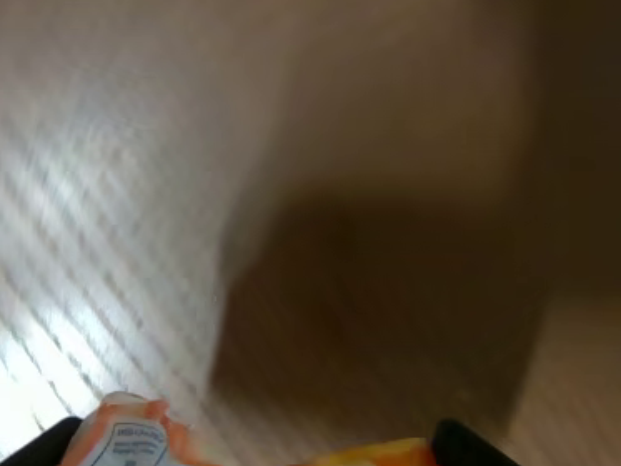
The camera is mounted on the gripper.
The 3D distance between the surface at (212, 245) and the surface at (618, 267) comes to 9.3 cm.
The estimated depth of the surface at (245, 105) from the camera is 11.9 cm.
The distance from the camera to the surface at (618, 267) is 13.1 cm.
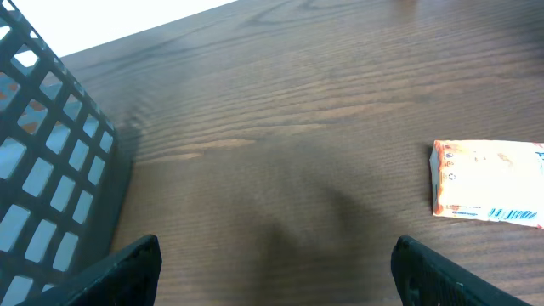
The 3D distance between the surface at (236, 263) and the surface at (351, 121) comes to 16.7 cm.
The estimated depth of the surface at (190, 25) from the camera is 47.5 cm.
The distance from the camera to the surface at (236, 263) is 21.6 cm.
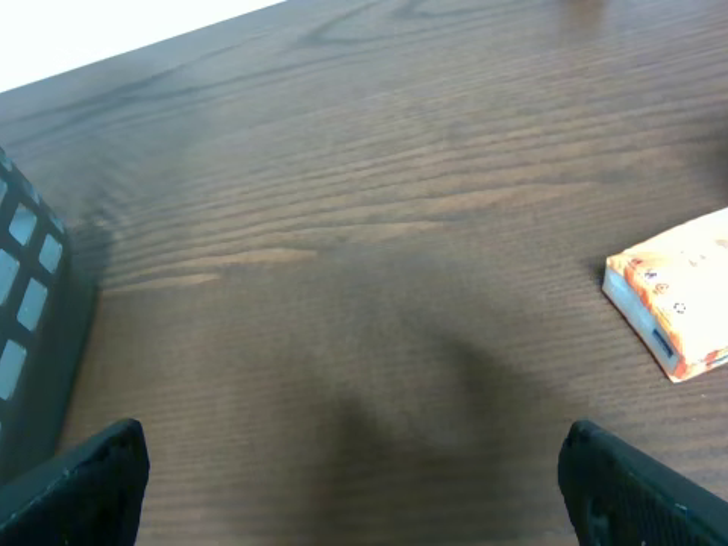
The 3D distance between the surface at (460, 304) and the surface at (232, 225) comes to 15.8 cm.
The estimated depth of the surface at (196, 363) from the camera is 26.3 cm.
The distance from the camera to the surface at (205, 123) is 39.7 cm.
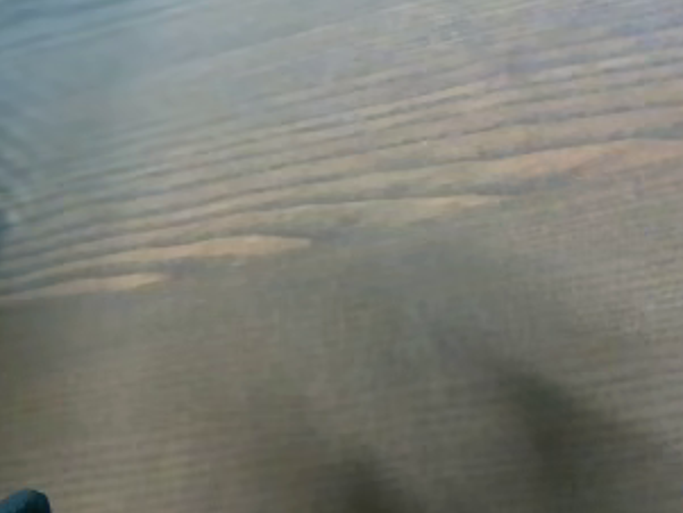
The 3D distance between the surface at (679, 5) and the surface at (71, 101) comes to 29.5 cm.
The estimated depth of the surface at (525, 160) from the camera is 28.2 cm.
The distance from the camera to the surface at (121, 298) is 29.4 cm.
